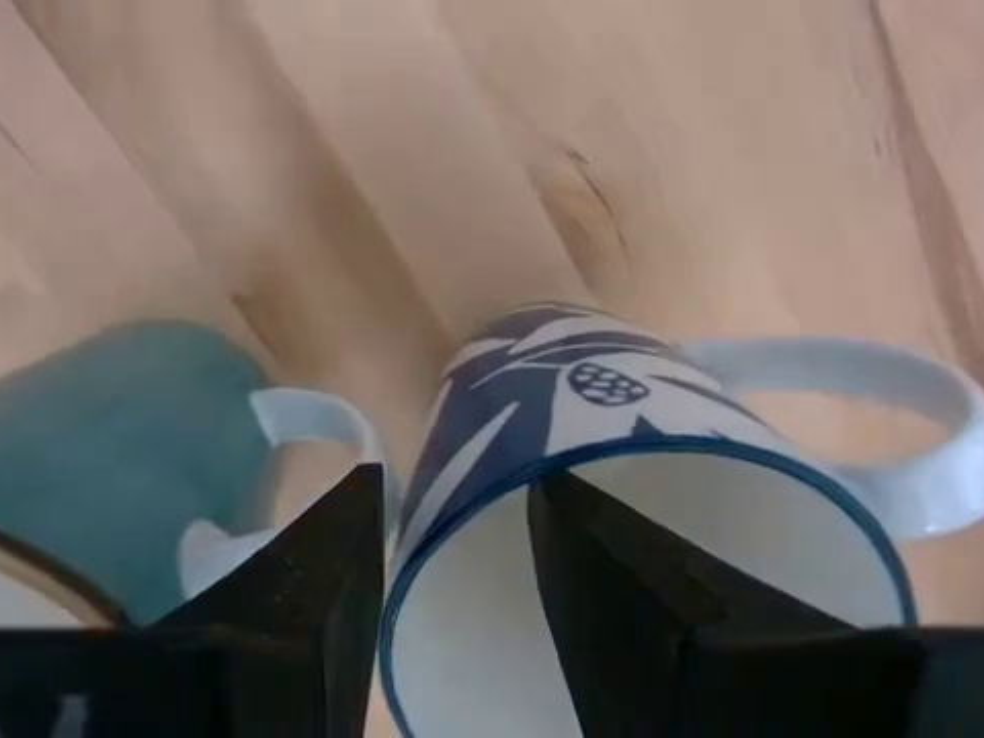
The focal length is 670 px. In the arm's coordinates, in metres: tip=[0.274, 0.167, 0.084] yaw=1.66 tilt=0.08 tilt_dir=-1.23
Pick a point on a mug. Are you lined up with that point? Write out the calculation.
Mug: at (577, 396)
Where the gripper would land: (464, 320)
Offset right in the picture ≈ 0.016 m
Offset up in the picture ≈ 0.015 m, after correcting for the viewing angle (in raw pixels, the point is below the landing spot)
Picture right, in the arm's axes = (cos(yaw), sin(yaw)) = (cos(1.66), sin(1.66)) = (-0.089, 0.996)
Picture up, in the arm's axes = (-sin(yaw), cos(yaw)) = (-0.996, -0.089)
Move = offset right × picture right + offset up × picture up = 0.016 × (-0.089, 0.996) + 0.015 × (-0.996, -0.089) = (-0.016, 0.015) m
Target = tip + move = (0.274, 0.167) + (-0.016, 0.015) = (0.258, 0.182) m
Length of the move = √((-0.016)² + 0.015²) = 0.022 m
Lined up (within 0.02 m)? 0.022 ≥ 0.02, so no
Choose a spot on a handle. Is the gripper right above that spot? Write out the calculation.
Handle: at (298, 413)
Where the gripper would land: (464, 320)
Offset right in the picture ≈ -0.044 m
Offset up in the picture ≈ -0.017 m
Picture right, in the arm's axes = (cos(yaw), sin(yaw)) = (cos(1.66), sin(1.66)) = (-0.089, 0.996)
Picture up, in the arm's axes = (-sin(yaw), cos(yaw)) = (-0.996, -0.089)
Move = offset right × picture right + offset up × picture up = -0.044 × (-0.089, 0.996) + (-0.017) × (-0.996, -0.089) = (0.021, -0.042) m
Target = tip + move = (0.274, 0.167) + (0.021, -0.042) = (0.295, 0.125) m
Length of the move = √(0.021² + (-0.042)²) = 0.047 m
Lined up (within 0.02 m)? 0.047 ≥ 0.02, so no
